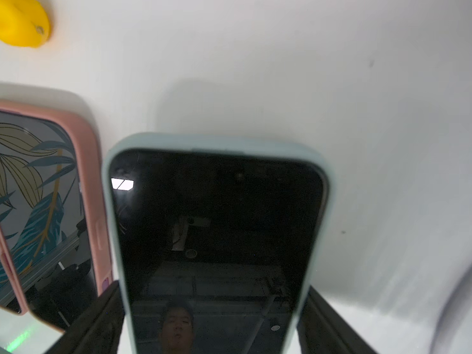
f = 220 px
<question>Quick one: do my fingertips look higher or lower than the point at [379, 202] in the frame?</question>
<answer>lower</answer>
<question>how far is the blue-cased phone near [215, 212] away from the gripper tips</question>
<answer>1.7 inches</answer>
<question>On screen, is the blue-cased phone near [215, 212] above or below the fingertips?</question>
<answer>above</answer>
